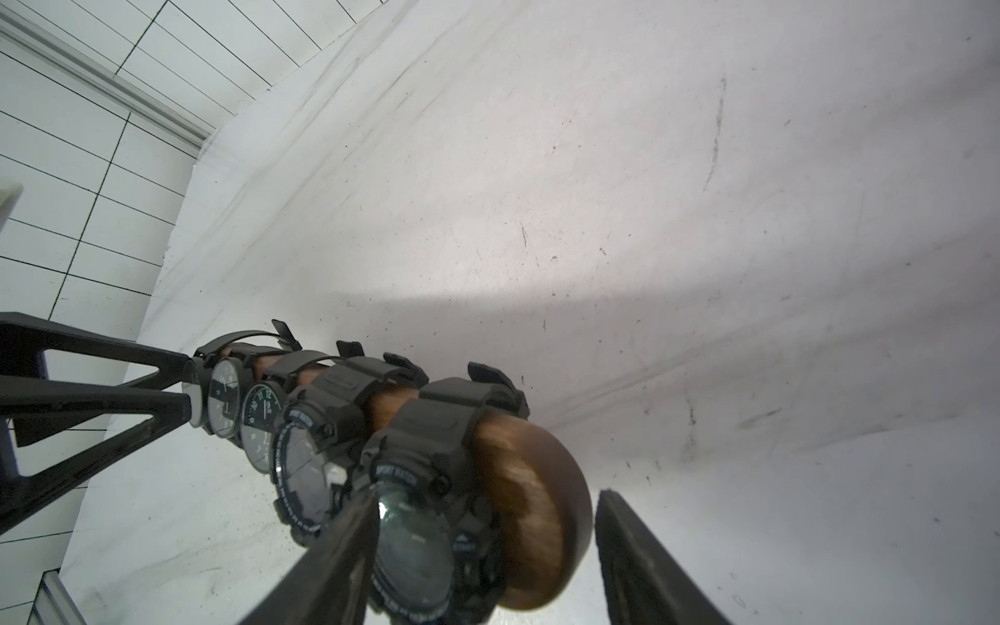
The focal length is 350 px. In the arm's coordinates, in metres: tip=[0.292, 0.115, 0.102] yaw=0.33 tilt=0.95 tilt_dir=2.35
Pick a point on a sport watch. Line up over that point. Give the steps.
Sport watch: at (416, 546)
Where the gripper would land: (488, 511)
Gap right in the image ≈ -0.019 m
Gap up in the image ≈ -0.008 m
Image right, in the arm's axes = (cos(yaw), sin(yaw)) = (cos(0.33), sin(0.33)) = (0.946, 0.324)
Image up, in the arm's axes = (-sin(yaw), cos(yaw)) = (-0.324, 0.946)
Move = gap right × image right + gap up × image up = -0.019 × (0.946, 0.324) + (-0.008) × (-0.324, 0.946) = (-0.015, -0.014) m
Target = tip + move = (0.292, 0.115) + (-0.015, -0.014) = (0.277, 0.101) m
Length of the move = √((-0.015)² + (-0.014)²) = 0.021 m
Lined up before moving (within 0.02 m)? 0.021 ≥ 0.02, so no
